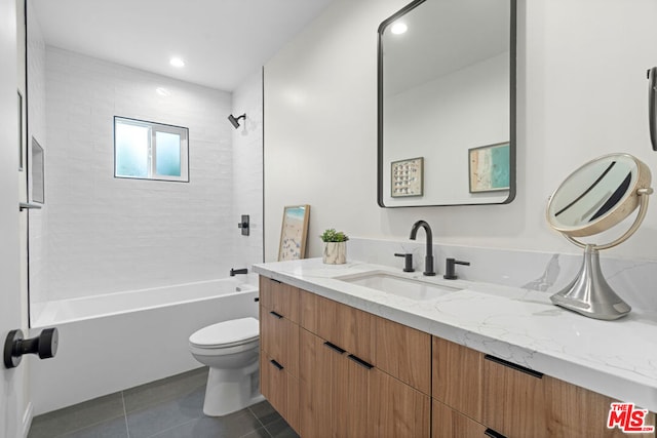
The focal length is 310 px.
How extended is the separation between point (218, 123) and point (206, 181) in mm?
688

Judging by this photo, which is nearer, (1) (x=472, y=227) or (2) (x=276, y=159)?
(1) (x=472, y=227)

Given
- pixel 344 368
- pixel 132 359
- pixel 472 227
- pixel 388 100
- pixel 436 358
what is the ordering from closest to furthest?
pixel 436 358 → pixel 344 368 → pixel 472 227 → pixel 388 100 → pixel 132 359

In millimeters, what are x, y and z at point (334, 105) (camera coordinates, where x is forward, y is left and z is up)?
(2125, -39, 778)

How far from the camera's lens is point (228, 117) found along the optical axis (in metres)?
3.51

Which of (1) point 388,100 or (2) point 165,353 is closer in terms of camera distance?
(1) point 388,100

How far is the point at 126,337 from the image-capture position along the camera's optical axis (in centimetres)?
229

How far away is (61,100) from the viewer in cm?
275

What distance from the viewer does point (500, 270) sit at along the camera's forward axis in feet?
4.09

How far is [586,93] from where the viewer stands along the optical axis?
3.48ft

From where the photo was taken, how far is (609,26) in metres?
1.02

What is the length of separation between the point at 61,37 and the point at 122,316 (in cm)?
233

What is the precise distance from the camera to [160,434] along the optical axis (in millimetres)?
1753

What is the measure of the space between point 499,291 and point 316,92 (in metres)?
1.79

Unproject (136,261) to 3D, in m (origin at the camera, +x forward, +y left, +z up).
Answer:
(3.12, 1.93, -0.42)

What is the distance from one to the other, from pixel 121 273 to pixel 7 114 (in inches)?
115

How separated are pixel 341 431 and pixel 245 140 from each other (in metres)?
2.90

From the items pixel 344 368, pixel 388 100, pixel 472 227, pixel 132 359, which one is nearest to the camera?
pixel 344 368

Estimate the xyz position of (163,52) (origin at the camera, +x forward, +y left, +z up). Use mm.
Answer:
(2764, 1462, 1476)

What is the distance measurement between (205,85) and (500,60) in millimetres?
3149

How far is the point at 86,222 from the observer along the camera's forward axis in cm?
288

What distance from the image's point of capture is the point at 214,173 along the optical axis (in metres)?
3.61

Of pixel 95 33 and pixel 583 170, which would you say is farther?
pixel 95 33
